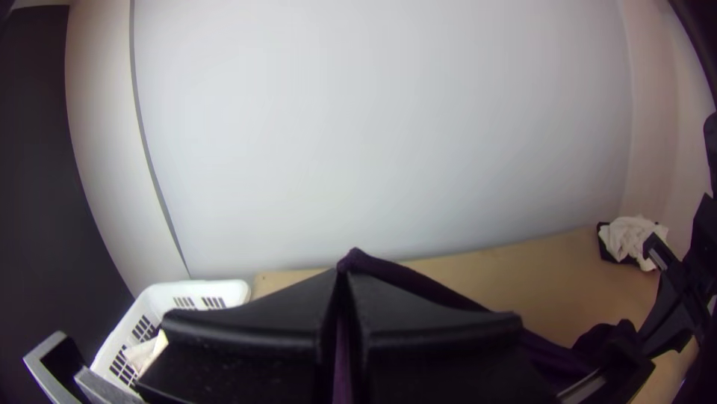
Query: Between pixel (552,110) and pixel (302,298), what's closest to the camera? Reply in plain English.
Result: I'd say pixel (302,298).
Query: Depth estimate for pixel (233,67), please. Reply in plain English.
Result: Pixel (233,67) sits about 538 mm away.
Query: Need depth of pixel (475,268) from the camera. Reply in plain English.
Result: It's 550 mm away.
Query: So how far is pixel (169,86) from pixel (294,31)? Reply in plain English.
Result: 393 mm or so.
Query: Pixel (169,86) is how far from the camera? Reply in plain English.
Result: I'd estimate 562 mm.
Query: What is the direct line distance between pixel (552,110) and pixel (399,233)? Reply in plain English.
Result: Just about 577 mm.
